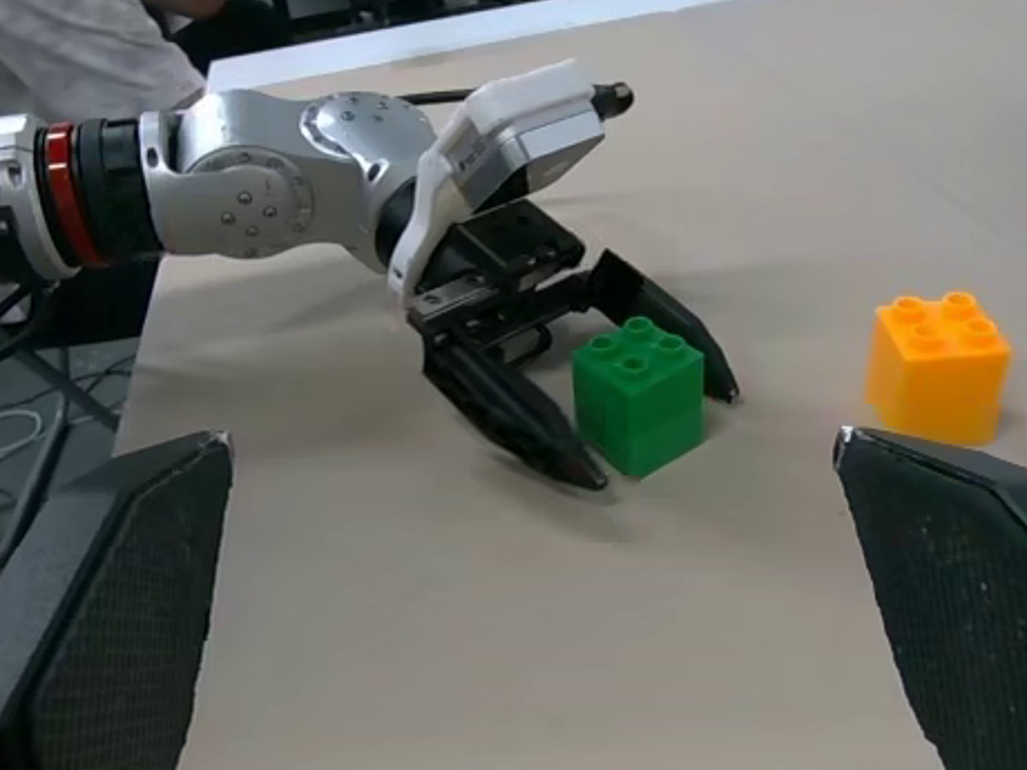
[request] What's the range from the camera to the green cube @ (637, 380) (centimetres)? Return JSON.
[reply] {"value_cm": 27.2}
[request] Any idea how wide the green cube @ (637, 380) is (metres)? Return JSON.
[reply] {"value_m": 0.041}
